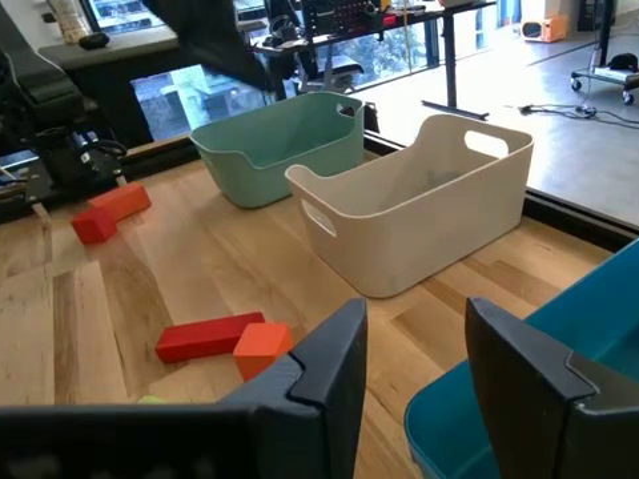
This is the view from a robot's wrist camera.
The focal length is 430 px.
How much further along its pointing direction must the tool tip go to reach the level of the orange block seen at (x=266, y=341), in centimeters?
Answer:
14.5 cm.
How much further along its pointing direction must the tool tip go to reach the level of the red block seen at (x=207, y=338), in centimeters?
Answer:
17.5 cm.
is the orange block seen at (x=266, y=341) left of the jaws
True or false?
Answer:
True.
how far to strafe and how far to raise or lower to aim at the red block seen at (x=207, y=338)
Report lengths in centimeters.
Answer:
Left by 13.8 cm, down by 12.3 cm.
Based on the wrist camera, what up or down move of the end effector aligns it with the orange block seen at (x=266, y=341), in centimeters?
Answer:
Down by 10.5 cm.
